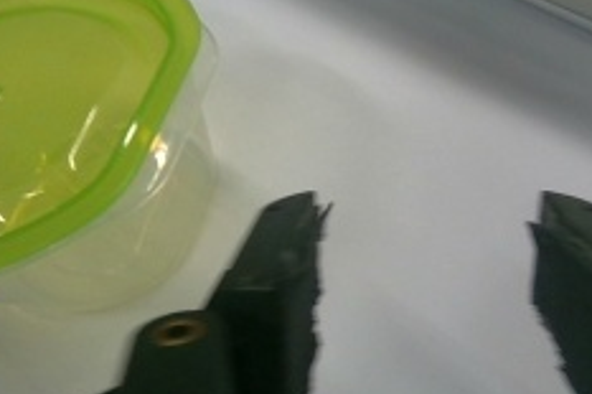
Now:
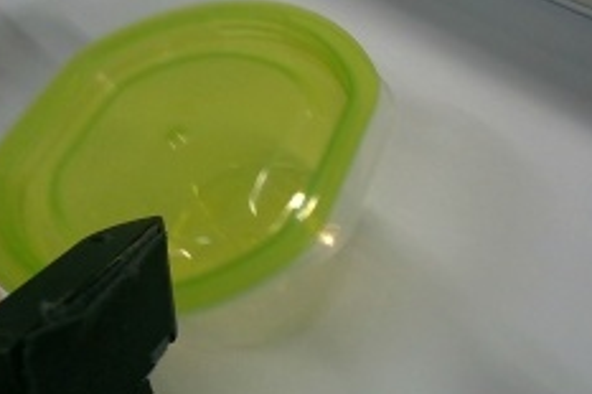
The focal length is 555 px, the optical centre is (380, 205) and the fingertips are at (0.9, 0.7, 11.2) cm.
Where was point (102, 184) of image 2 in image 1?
out of view
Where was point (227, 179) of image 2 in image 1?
[45, 137]
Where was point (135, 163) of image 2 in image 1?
out of view
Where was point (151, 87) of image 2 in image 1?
out of view
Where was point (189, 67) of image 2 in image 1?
[7, 22]
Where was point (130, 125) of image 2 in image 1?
out of view
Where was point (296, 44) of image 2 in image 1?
out of view
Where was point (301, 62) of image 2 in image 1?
[127, 12]
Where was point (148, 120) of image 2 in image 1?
out of view
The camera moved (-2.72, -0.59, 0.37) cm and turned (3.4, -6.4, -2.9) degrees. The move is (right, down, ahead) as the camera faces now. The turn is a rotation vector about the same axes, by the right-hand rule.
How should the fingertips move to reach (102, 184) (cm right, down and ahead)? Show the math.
In image 1: out of view, so can't triangulate
Depth by eye ≈ 14.6 cm
Right of the camera = (x − centre x) × depth ÷ focal length = (102 − 380) × 14.6 ÷ 555 = -7.3 cm
Down from the camera = (y − centre y) × depth ÷ focal length = (184 − 205) × 14.6 ÷ 555 = -0.6 cm
Offset = (right, down, depth) − fingertips = (-7.3, -0.6, 14.6) − (0.9, 0.7, 11.2) = (-8.2, -1.3, 3.4) cm
Is that point where the fingertips would close? no
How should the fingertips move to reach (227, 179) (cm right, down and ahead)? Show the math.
In image 1: (45, 137)
Lens distortion: small
Without the rotation = (45, 137) rotated by (-3.4, 6.4, 2.9) degrees = (129, 159)
Shift in x = 129 − 227 = -98 px
Pixels from centre = 129 − 380 = -251 px
Depth = (focal length × move right − pixels from centre × move ahead) ÷ shift = (555 × (-2.72) − (-251) × 0.37) ÷ (-98) = (-1509.6 − (-92.87)) ÷ (-98) = -1416.73 ÷ (-98) = 14.5 cm
Right of the camera = (x − centre x) × depth ÷ focal length = (227 − 380) × 14.5 ÷ 555 = -4.0 cm
Down from the camera = (y − centre y) × depth ÷ focal length = (179 − 205) × 14.5 ÷ 555 = -0.7 cm
Offset = (right, down, depth) − fingertips = (-4.0, -0.7, 14.5) − (0.9, 0.7, 11.2) = (-4.9, -1.4, 3.3) cm
Is that point where the fingertips would close? no
